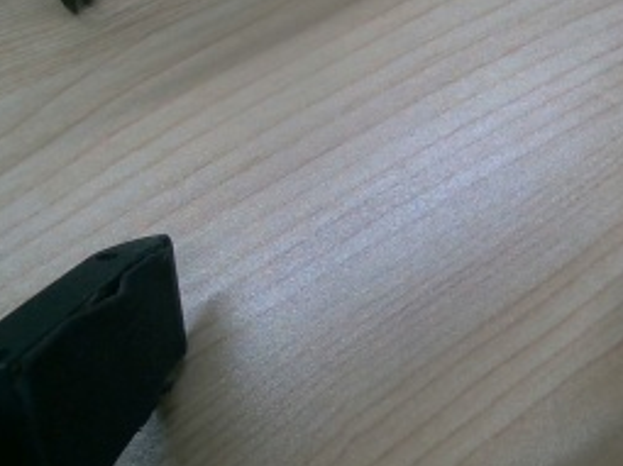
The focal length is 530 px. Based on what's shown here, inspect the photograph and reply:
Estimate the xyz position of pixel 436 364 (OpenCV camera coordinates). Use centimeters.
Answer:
(2.3, 2.4, 9.4)

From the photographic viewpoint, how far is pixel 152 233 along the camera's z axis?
113 mm

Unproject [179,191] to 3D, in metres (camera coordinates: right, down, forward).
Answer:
(-0.027, -0.009, 0.116)

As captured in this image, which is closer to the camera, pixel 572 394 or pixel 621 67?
pixel 572 394

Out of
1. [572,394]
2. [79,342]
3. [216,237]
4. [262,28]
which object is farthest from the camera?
[262,28]

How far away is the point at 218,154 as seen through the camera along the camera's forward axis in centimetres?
11.9

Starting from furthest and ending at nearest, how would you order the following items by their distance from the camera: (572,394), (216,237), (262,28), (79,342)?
(262,28) > (216,237) > (572,394) > (79,342)

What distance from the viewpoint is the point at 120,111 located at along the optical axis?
0.127 m

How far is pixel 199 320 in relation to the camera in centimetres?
10.3

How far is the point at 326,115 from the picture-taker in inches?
4.74

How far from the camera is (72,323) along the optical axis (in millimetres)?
66

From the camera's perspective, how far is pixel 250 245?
0.109 meters

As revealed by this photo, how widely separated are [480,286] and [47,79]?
11.1cm

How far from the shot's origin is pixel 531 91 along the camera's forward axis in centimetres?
11.7

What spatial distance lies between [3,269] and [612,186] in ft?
0.409

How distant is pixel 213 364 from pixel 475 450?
0.048 m

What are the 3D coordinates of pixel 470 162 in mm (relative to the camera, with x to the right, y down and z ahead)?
(34, -15, 111)

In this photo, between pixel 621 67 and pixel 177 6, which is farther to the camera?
pixel 177 6

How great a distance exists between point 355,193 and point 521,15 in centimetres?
6.6

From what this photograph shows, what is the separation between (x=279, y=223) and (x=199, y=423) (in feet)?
0.131

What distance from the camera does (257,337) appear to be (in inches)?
3.96

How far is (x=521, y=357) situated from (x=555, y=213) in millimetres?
31

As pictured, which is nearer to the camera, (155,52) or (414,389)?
(414,389)
